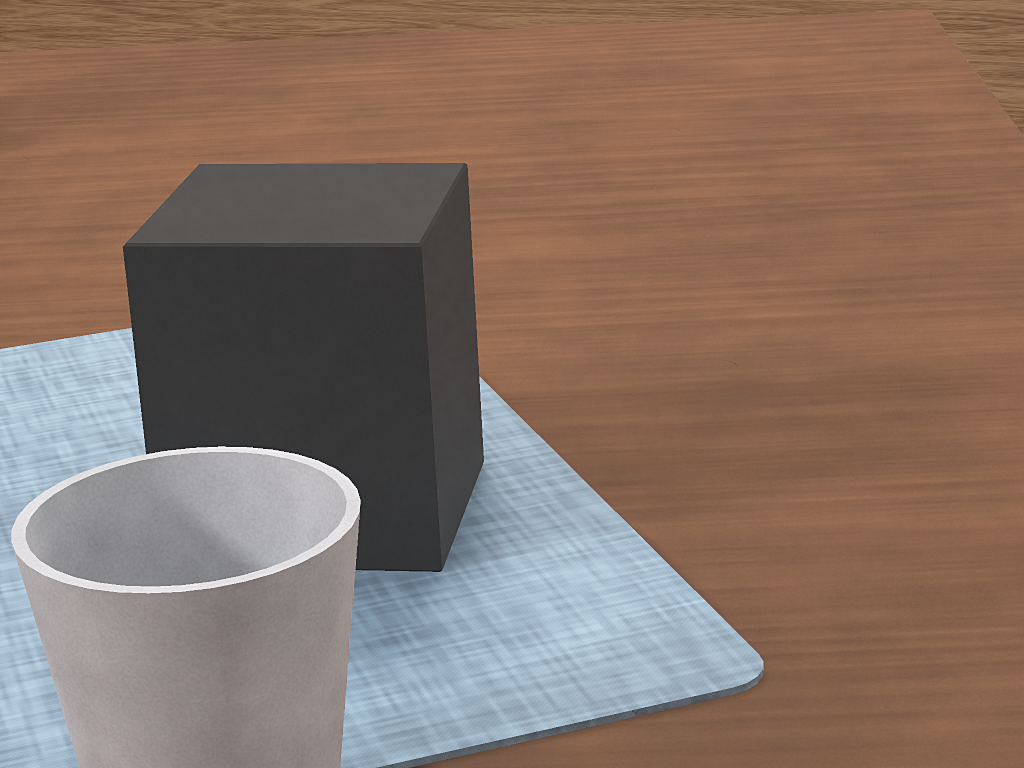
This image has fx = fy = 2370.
the point at (193, 757) camera distance: 49.7 centimeters
distance camera to the box at (321, 334): 63.9 centimeters
the point at (170, 285) depth from viewpoint: 64.0 centimeters
the point at (707, 608) minus the point at (109, 672) depth: 14.3 centimeters
the point at (975, 499) depth estimate: 69.4 centimeters
